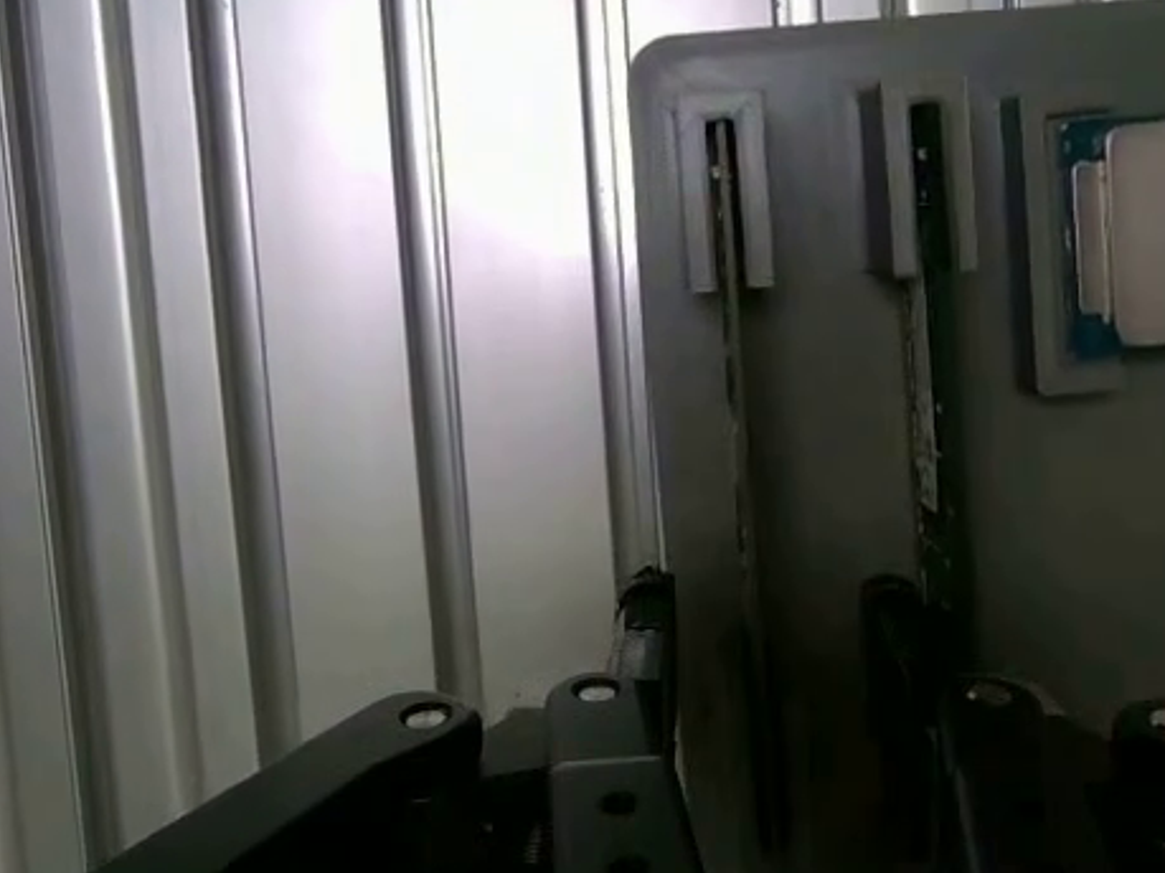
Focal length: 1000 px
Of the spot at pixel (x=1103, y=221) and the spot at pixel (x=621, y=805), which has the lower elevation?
the spot at pixel (x=1103, y=221)
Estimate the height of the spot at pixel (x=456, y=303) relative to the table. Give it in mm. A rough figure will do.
around 0 millimeters
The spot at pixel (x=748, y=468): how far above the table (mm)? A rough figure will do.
around 17 millimeters
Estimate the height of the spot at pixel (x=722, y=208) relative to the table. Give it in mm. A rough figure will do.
around 32 millimeters
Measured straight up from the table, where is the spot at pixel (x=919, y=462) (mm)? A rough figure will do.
around 16 millimeters
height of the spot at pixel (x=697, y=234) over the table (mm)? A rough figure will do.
around 28 millimeters
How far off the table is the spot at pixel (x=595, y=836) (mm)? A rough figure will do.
around 130 millimeters
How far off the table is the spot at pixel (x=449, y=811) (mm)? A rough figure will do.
around 116 millimeters
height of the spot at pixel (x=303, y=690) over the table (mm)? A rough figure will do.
around 0 millimeters
